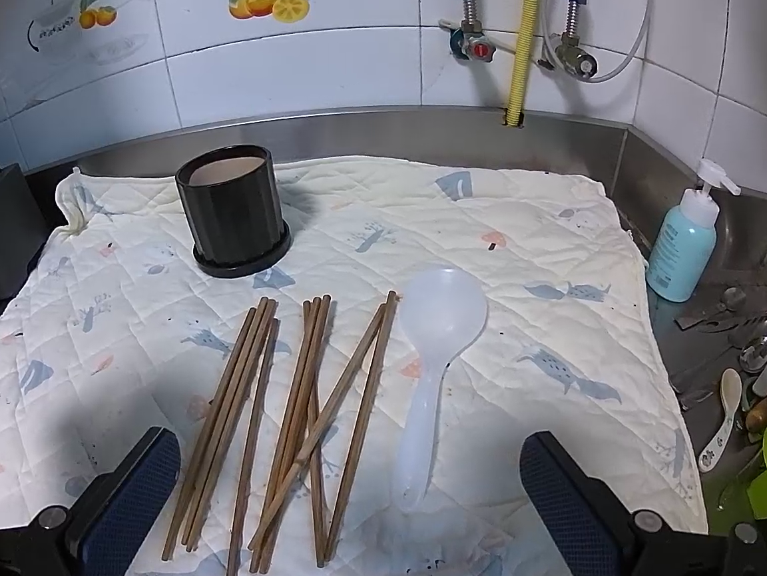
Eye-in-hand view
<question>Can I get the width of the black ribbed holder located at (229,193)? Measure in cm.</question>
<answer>Roughly 9.7 cm</answer>
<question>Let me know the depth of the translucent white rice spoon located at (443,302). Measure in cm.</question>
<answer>Roughly 37.0 cm</answer>
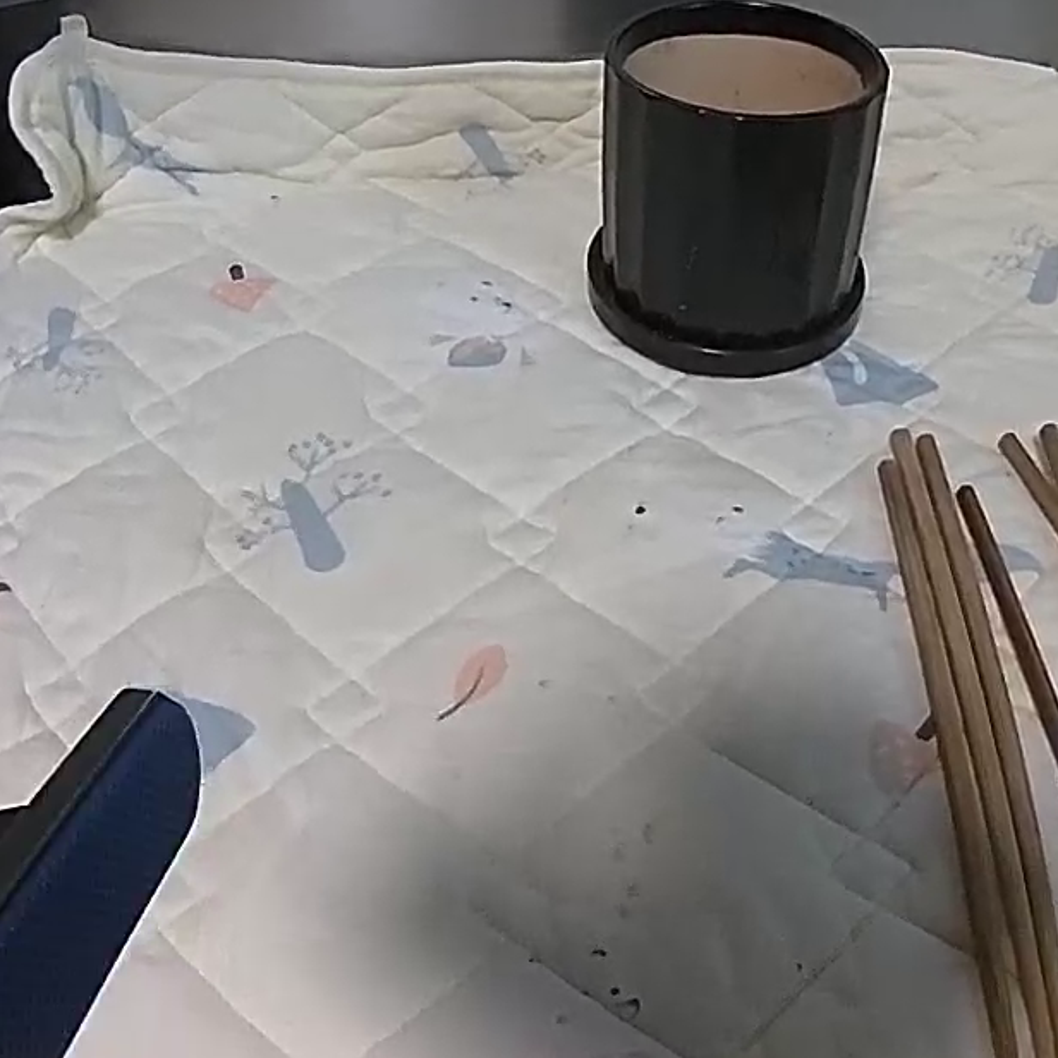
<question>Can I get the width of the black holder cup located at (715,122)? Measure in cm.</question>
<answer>Roughly 9.6 cm</answer>
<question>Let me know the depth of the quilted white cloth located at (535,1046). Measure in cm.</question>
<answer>Roughly 22.4 cm</answer>
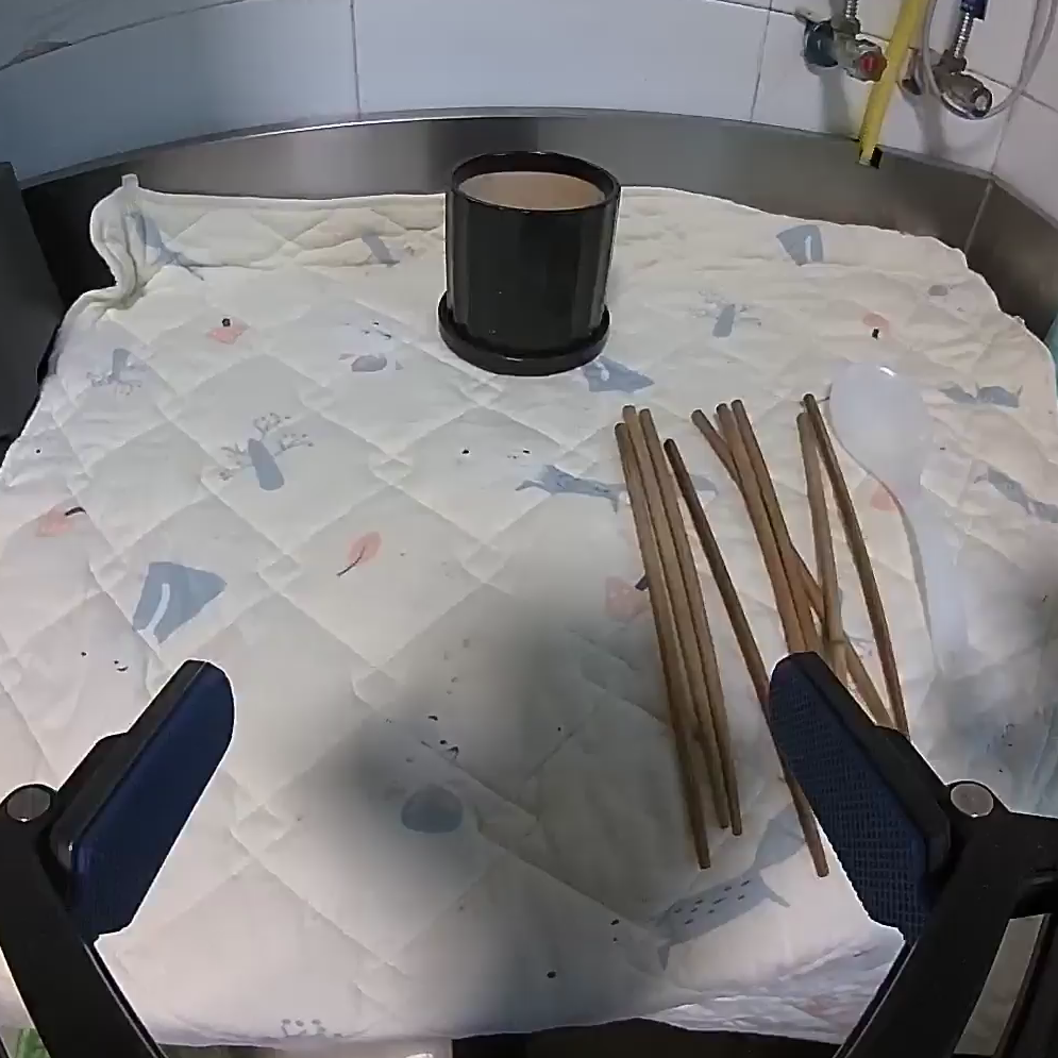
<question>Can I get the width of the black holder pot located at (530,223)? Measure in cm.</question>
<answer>Roughly 9.6 cm</answer>
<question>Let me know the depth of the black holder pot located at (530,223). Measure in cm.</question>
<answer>Roughly 33.3 cm</answer>
